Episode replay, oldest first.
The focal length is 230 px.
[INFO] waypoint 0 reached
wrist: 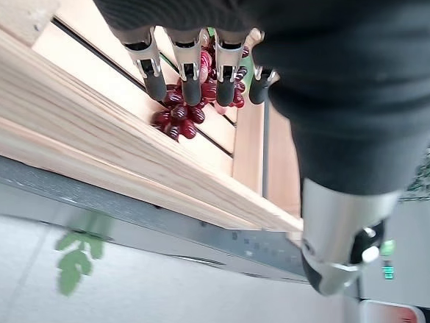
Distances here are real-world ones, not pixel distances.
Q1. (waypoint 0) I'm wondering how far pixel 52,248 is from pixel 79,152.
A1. 0.543 m.

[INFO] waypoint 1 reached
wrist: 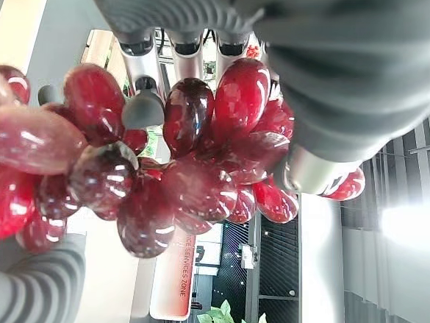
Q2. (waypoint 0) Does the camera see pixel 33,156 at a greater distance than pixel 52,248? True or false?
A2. False.

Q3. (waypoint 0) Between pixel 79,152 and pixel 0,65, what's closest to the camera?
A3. Pixel 0,65.

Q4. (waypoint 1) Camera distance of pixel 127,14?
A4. 0.078 m.

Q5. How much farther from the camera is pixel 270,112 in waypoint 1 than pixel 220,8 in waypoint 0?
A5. 0.054 m.

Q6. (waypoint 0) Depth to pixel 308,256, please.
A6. 0.108 m.

